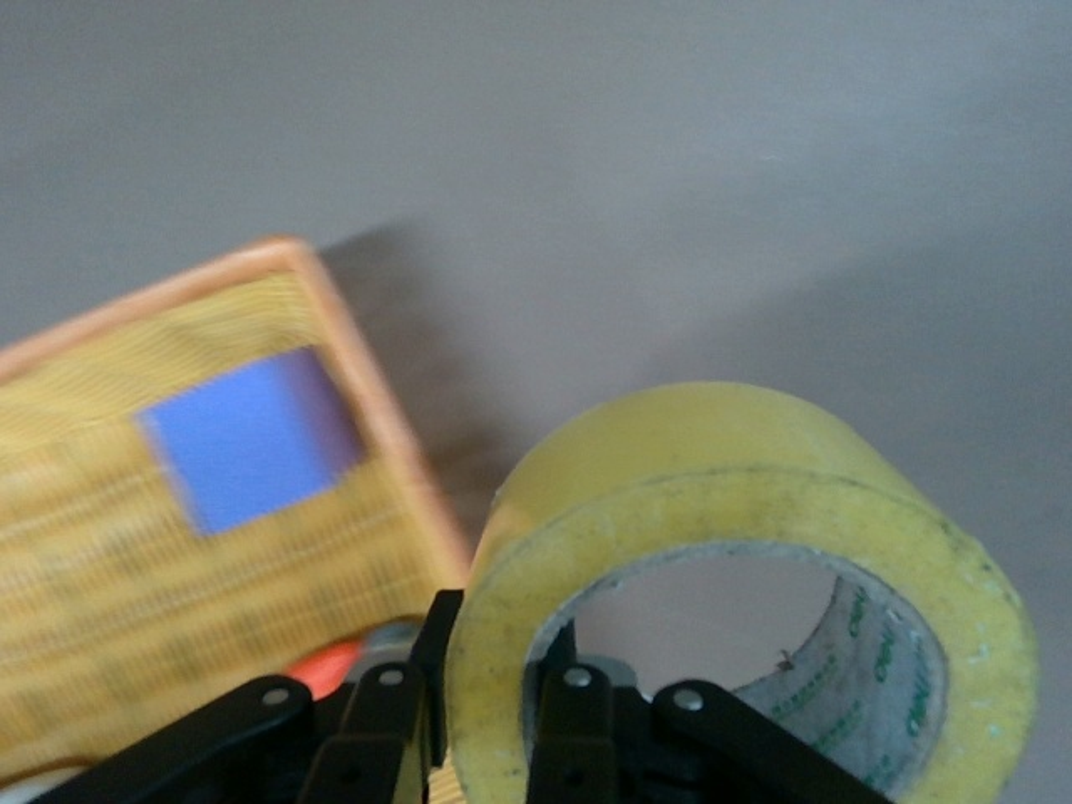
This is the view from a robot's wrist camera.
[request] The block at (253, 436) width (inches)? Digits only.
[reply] 3.0
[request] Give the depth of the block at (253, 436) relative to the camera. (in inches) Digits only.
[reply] 10.6
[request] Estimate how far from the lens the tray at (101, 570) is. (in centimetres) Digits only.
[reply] 35.0
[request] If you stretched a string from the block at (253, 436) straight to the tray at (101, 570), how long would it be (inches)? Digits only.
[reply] 6.4
